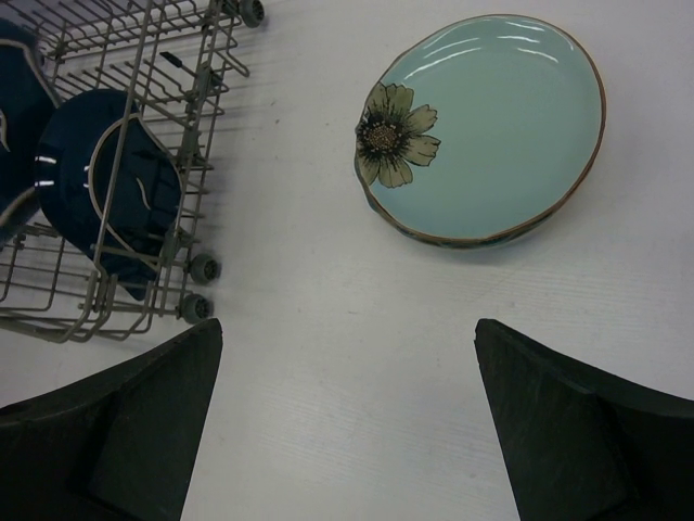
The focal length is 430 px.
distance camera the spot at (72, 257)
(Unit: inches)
24.1 inches
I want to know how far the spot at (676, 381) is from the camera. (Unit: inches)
12.4 inches
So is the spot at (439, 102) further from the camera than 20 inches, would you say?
no
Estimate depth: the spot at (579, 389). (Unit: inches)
3.3 inches
